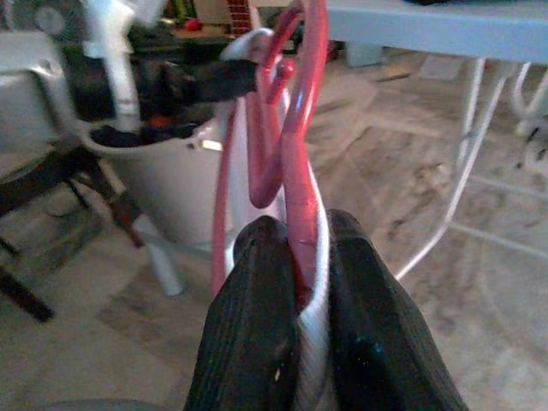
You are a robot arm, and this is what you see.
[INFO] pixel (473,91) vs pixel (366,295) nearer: pixel (366,295)
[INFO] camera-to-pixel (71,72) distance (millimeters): 206
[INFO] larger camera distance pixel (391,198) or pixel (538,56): pixel (391,198)
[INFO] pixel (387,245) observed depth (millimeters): 1028
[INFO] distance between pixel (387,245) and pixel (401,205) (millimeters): 180
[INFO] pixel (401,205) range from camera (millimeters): 1136
